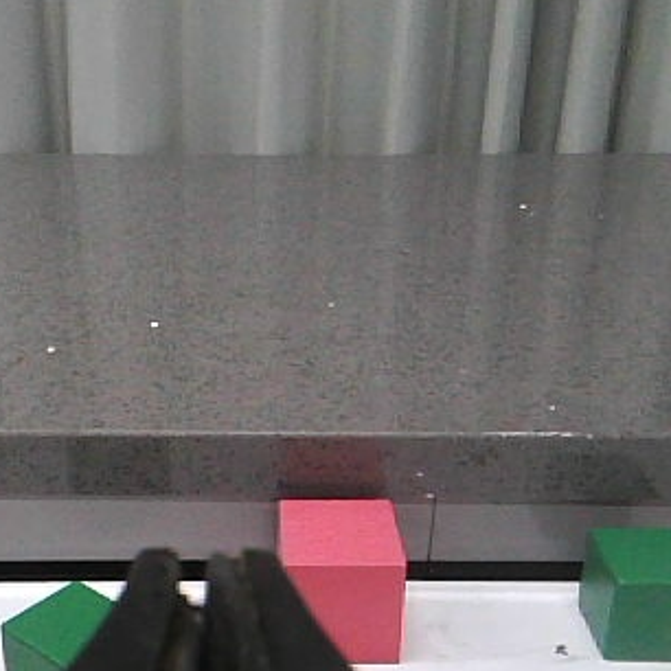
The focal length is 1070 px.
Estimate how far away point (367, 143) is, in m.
1.12
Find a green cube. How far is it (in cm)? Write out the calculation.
Pixel: (647, 586)
Endpoints: (647, 529), (647, 661)
Apparent size = 661 - 529 = 132 px
Real size ≈ 6.6 cm
Depth = focal length × real size / apparent size = 1070 × 6.6 / 132 = 53.5 cm
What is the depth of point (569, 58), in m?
1.09
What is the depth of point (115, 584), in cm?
60.3
